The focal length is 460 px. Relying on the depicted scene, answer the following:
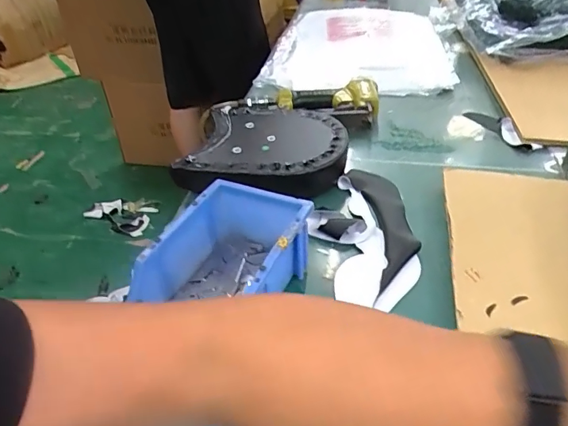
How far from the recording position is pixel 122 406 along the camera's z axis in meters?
0.206

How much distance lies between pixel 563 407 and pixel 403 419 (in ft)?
0.211

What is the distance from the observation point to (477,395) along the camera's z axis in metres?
0.197

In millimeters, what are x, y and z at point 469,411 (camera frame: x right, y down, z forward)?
(80, 85, 197)

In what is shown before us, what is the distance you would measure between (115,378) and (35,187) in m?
2.004

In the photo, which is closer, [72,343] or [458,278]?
[72,343]

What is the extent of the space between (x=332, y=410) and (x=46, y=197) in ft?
6.273

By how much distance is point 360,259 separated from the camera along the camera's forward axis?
0.504 m

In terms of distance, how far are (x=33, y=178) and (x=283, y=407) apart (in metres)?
2.144

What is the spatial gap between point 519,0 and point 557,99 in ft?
0.737

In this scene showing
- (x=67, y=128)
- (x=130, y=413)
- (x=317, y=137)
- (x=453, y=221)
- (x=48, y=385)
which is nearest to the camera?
(x=48, y=385)

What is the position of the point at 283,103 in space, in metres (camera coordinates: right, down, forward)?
(-0.001, -0.181, 0.758)

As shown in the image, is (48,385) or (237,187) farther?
(237,187)

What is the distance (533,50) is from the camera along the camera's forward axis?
846 millimetres

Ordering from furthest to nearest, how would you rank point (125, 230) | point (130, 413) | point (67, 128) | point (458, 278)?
point (67, 128)
point (125, 230)
point (458, 278)
point (130, 413)

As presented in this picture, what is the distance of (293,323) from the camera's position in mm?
237

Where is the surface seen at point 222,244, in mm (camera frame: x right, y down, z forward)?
(-73, 38, 546)

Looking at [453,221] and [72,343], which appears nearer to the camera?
[72,343]

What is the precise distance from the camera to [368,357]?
0.716ft

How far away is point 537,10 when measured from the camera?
3.011 feet

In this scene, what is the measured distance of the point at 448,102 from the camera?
83.6 centimetres

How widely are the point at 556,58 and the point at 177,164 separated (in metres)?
0.739

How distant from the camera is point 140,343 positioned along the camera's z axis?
0.723 feet
